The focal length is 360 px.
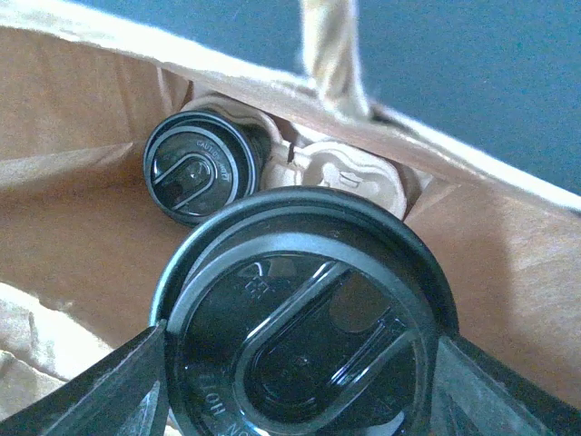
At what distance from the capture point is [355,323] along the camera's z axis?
0.087 m

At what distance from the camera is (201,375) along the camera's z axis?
8.9 cm

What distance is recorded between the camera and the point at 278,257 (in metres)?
0.085

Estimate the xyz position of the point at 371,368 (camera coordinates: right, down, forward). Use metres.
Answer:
(0.021, 0.036, 0.086)

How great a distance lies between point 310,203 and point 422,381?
0.052 metres

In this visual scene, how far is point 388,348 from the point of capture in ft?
0.279

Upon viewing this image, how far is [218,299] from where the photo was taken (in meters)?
0.088

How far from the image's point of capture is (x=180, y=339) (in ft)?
0.289

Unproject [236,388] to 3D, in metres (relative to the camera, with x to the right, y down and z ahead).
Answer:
(-0.013, 0.042, 0.088)

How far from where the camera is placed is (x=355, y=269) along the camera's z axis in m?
0.082

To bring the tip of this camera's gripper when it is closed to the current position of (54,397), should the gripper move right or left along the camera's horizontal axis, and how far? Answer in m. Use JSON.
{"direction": "left", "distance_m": 0.041}

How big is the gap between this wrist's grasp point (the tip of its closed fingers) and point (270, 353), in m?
0.009

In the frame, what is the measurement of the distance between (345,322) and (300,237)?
0.024m

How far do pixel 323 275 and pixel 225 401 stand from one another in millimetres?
41

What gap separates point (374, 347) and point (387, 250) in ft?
0.079

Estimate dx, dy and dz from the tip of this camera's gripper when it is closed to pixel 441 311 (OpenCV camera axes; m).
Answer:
(0.039, -0.008, 0.001)

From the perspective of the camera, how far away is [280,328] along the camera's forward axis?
8.7cm

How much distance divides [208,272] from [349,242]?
0.034 meters

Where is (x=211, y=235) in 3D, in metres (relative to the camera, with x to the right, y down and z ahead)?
(-0.021, 0.005, 0.098)

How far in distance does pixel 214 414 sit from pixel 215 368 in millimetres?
13

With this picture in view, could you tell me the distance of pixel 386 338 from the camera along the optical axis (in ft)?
0.280
